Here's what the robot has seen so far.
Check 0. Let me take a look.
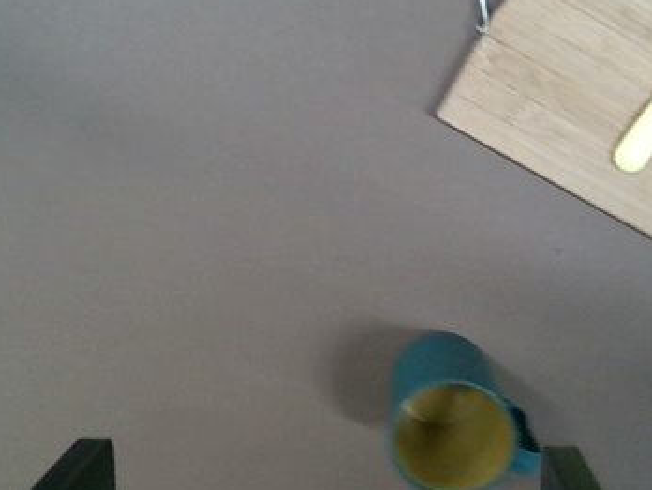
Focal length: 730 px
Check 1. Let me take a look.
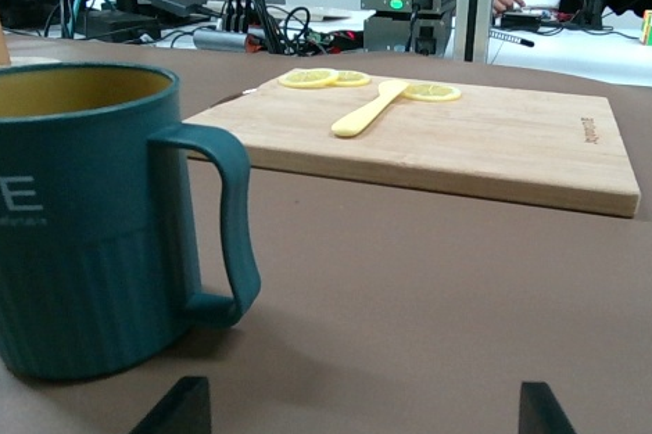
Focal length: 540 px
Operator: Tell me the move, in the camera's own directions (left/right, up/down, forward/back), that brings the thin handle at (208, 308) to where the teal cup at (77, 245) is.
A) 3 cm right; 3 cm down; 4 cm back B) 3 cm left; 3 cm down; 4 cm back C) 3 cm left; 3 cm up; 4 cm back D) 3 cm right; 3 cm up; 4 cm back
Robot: C
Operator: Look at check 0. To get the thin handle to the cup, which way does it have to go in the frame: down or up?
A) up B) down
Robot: B
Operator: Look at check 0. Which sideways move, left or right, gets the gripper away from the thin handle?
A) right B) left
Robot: B
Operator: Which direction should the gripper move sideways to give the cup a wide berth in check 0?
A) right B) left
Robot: B
